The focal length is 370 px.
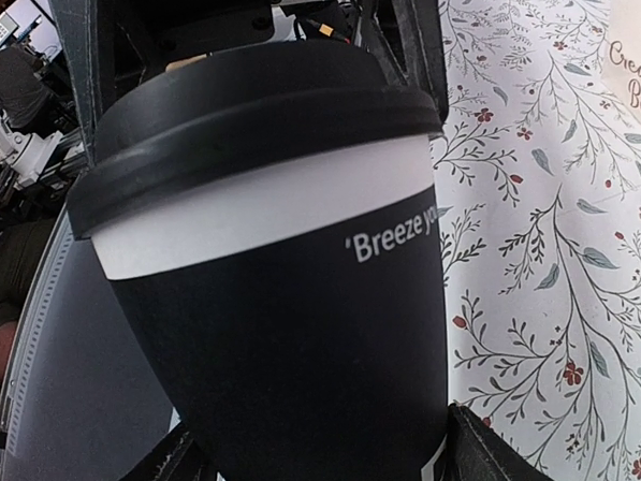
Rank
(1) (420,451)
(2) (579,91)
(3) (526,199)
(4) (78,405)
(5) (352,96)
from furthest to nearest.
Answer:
(4) (78,405), (2) (579,91), (3) (526,199), (1) (420,451), (5) (352,96)

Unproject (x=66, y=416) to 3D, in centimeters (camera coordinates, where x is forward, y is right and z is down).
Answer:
(34.4, -31.9, 21.8)

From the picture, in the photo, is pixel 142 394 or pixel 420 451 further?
pixel 142 394

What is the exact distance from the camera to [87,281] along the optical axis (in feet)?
1.442

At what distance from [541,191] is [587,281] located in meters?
0.085

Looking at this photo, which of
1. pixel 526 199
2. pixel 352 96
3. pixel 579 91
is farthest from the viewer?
pixel 579 91

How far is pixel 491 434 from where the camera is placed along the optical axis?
0.072m

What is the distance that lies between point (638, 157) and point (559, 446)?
25.2 cm

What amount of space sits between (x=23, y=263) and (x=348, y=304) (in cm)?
96.4

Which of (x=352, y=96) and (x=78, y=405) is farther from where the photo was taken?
(x=78, y=405)

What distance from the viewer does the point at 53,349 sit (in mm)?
410

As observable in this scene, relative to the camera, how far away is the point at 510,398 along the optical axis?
0.205 metres

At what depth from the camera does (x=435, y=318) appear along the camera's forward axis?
68 millimetres

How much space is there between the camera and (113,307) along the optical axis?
15.45 inches

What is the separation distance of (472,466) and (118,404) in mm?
375

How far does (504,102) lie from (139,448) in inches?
19.55

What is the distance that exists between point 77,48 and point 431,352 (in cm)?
11.4

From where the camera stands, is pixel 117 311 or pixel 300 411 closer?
pixel 300 411

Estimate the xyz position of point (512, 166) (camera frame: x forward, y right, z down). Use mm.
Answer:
(282, 166, -64)

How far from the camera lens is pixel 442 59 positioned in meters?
0.081

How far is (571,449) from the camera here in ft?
0.560

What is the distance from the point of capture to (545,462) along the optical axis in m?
0.174

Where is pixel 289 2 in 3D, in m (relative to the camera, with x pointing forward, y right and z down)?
(0.135, -0.014, -0.103)
